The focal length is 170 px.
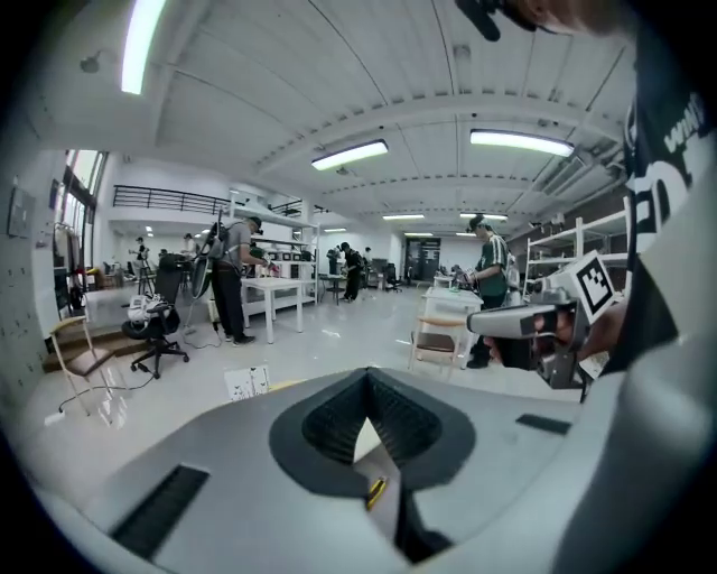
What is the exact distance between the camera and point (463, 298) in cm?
169.2

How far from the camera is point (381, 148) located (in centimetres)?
180.4

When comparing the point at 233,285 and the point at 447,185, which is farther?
the point at 447,185

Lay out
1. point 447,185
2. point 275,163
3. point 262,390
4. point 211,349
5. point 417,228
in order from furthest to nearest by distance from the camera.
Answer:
point 417,228, point 447,185, point 275,163, point 211,349, point 262,390

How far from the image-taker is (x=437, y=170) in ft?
8.908

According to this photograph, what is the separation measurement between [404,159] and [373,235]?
9.559ft

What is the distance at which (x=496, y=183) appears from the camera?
96.51 inches

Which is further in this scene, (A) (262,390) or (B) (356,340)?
(B) (356,340)

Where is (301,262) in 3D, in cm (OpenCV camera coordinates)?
(-127.7, -52.3, 354.7)

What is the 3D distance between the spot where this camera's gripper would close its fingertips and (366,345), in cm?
227.6

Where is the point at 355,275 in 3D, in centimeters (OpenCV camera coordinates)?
(-13.3, -31.1, 446.8)

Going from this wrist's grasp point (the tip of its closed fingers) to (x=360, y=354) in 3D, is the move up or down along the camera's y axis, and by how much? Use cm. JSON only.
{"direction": "down", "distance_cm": 79.0}

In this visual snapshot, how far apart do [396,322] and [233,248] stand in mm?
2892

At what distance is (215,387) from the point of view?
43.99 inches

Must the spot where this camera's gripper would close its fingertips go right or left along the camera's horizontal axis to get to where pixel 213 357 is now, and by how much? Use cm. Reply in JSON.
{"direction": "left", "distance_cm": 172.2}

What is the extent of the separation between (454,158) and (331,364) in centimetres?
359.8

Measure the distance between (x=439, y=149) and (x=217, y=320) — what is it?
4.629 meters

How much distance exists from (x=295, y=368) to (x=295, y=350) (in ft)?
1.256

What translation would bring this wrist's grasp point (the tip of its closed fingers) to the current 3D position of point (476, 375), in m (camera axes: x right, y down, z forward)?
(1.285, 0.931, 1.439)

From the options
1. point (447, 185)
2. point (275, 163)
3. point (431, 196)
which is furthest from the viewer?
point (431, 196)

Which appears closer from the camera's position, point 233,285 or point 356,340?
point 233,285

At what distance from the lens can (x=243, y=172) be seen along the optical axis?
2.468 meters

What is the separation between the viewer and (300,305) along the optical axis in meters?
2.413

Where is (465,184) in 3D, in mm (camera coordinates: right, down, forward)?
(2075, -2035, 2743)

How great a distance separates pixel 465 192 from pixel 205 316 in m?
6.064

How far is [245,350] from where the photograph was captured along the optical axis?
1801 mm

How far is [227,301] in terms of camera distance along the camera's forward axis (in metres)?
1.730
